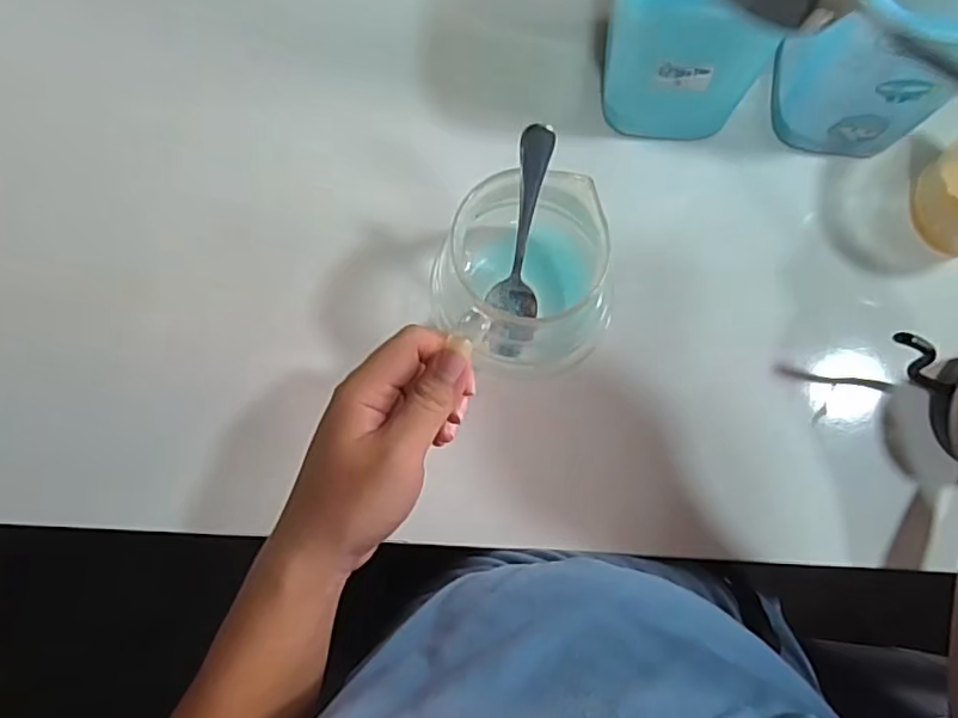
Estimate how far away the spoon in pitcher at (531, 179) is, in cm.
35.8
